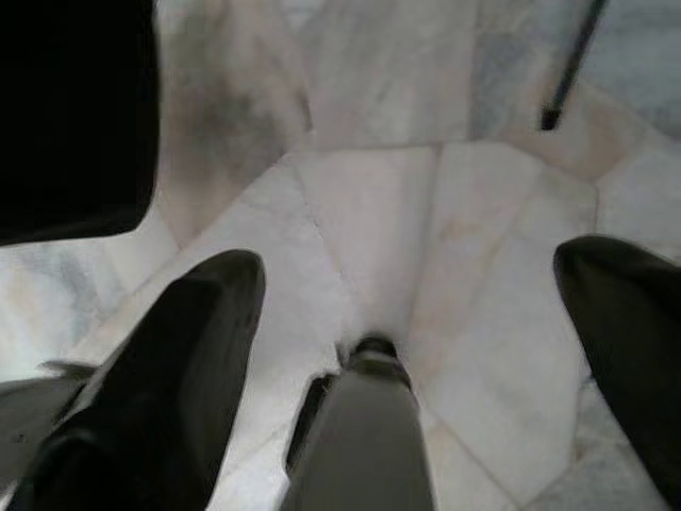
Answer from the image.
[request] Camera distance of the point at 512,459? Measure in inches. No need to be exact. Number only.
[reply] 25
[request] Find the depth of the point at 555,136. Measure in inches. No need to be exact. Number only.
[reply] 25
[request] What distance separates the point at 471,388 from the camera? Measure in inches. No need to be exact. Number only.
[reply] 25
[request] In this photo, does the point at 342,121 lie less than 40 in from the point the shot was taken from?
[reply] Yes
